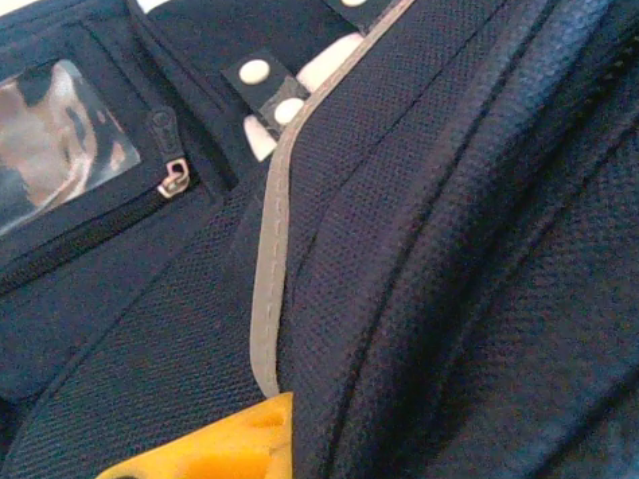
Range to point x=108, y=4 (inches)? Depth: 11 inches.
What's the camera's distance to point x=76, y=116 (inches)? Looks like 10 inches.
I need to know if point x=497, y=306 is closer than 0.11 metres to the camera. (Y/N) Y
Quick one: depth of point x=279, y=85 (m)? The camera is 0.24 metres from point x=279, y=85.
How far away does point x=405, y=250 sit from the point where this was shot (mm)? Close to 67 millimetres.
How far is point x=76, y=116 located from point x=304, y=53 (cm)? They're about 11 centimetres apart.
